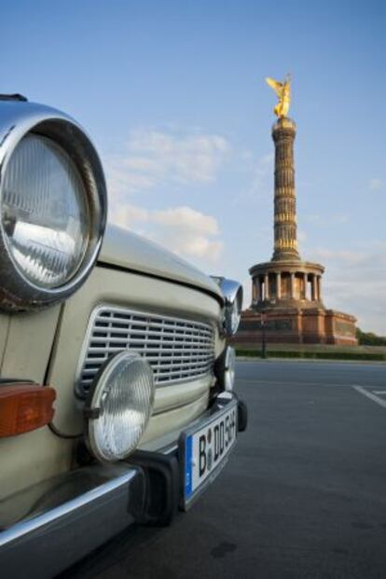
Input: Between the license plate at (207, 451) and the chrome grille at (149, 341), what's the distance?
Output: 0.28 m
